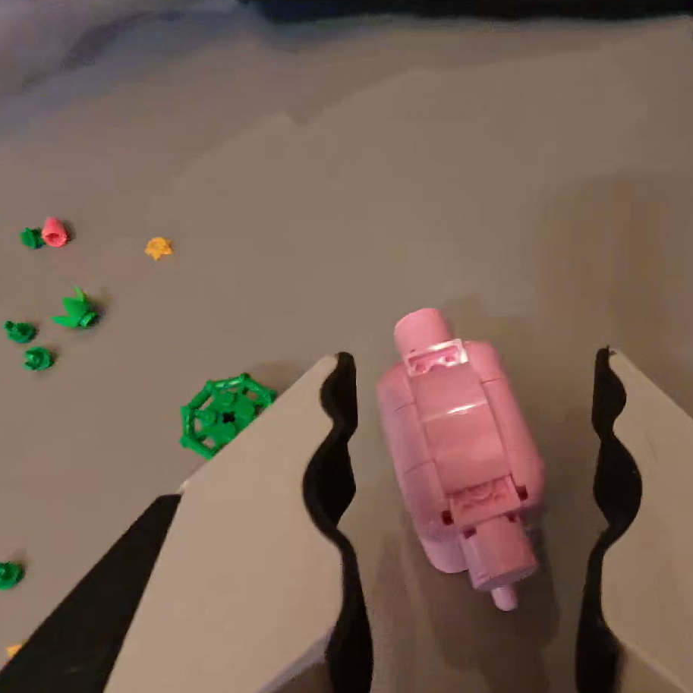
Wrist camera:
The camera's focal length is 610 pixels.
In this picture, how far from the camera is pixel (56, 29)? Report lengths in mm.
355
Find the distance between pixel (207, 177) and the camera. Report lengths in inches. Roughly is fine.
11
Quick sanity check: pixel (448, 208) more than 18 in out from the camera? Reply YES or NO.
NO
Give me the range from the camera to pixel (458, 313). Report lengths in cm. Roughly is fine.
22
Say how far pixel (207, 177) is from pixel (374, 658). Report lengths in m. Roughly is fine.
0.20
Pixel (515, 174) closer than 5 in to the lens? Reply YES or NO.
NO
